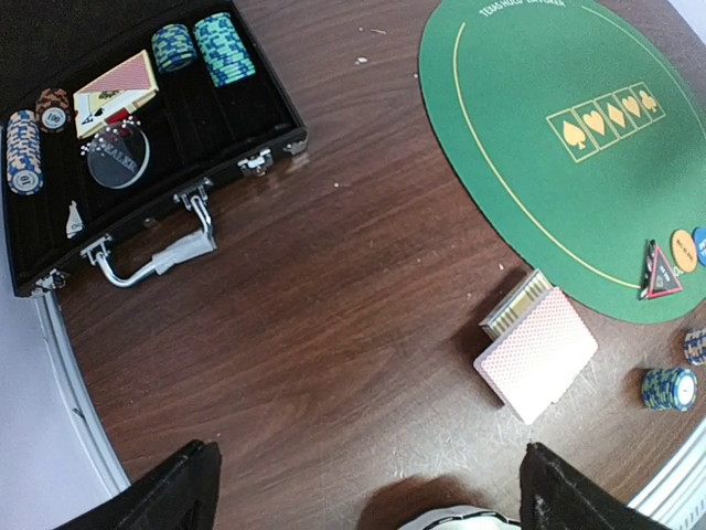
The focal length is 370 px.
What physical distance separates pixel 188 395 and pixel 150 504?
22.2 cm

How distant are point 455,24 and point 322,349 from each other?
36.9cm

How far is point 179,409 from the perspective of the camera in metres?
0.256

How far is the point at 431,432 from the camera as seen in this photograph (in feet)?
0.879

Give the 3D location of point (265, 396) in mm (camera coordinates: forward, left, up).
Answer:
(264, 73, -91)

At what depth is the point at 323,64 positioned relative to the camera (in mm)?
320

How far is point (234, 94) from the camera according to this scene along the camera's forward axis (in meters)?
0.291

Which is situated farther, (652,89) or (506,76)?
(652,89)

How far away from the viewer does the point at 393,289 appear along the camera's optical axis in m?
0.286

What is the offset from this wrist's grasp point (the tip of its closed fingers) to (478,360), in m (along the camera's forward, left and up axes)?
(0.160, -0.082, -0.007)

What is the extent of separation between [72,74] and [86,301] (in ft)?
0.796

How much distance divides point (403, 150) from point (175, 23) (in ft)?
0.880

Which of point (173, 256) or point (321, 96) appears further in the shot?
point (321, 96)

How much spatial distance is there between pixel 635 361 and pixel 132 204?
47.1cm

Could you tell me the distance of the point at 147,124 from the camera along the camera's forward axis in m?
0.279

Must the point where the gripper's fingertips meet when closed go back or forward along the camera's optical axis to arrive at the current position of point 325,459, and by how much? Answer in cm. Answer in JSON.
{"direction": "forward", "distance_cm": 16.6}

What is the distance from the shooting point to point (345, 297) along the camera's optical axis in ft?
0.926

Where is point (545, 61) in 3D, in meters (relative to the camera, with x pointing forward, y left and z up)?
(0.345, -0.212, 0.248)

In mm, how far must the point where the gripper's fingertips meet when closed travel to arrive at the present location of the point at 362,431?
183

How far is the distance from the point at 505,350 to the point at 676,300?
24.9cm

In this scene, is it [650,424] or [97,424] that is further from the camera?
[650,424]

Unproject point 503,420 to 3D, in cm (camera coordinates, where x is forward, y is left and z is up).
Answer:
(27.3, -11.5, -11.7)

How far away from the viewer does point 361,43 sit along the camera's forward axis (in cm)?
32.9

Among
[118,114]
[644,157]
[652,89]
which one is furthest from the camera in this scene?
[652,89]

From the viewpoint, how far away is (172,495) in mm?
70

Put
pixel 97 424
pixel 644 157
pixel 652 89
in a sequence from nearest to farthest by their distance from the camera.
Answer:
pixel 97 424, pixel 644 157, pixel 652 89

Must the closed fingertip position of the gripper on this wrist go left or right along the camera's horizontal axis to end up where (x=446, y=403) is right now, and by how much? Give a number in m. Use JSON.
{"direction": "right", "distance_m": 0.064}
